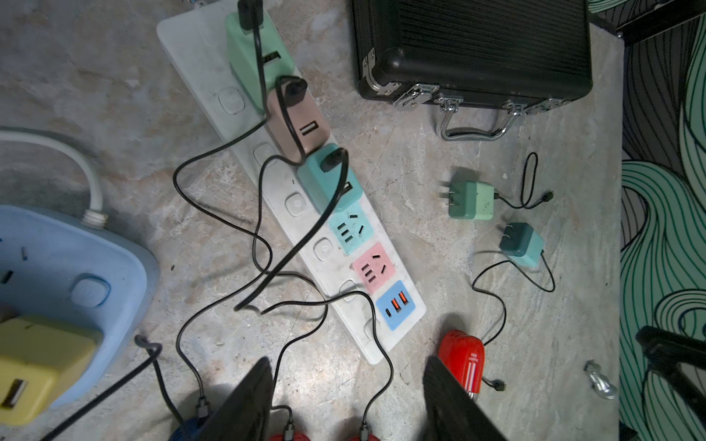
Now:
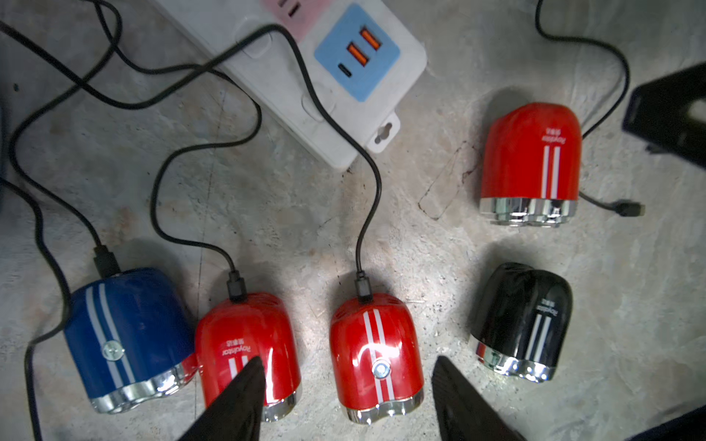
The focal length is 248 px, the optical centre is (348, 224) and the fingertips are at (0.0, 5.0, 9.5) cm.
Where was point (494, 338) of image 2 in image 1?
out of view
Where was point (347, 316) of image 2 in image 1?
out of view
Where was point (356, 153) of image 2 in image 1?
[383, 357]
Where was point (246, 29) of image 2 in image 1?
[346, 285]
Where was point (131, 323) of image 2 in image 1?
out of view
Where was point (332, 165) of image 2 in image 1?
[370, 362]
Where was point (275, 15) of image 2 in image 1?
[362, 280]
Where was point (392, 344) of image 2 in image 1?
out of view
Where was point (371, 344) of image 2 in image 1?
out of view
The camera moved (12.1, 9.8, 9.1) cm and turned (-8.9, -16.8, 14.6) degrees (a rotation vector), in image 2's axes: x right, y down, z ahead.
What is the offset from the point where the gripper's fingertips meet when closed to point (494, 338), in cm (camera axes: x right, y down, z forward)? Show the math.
Match in image 1: out of view, so can't triangulate
Depth ≈ 15.9 cm
Right of the camera ≈ 9.4 cm
Down from the camera ≈ 6.9 cm
Offset = (right, down, depth) - fingertips = (9.4, 6.9, 15.9) - (0.0, 5.0, 9.5) = (9.4, 1.9, 6.4) cm
Would the fingertips close on that exact spot? no
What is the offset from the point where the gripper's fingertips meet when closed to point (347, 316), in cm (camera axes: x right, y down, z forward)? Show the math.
Match in image 1: out of view, so can't triangulate
Depth ≈ 14.9 cm
Right of the camera ≈ 0.0 cm
Down from the camera ≈ 5.2 cm
Offset = (right, down, depth) - fingertips = (0.0, 5.2, 14.9) - (0.0, 5.0, 9.5) = (0.0, 0.2, 5.4) cm
Would the fingertips close on that exact spot? no
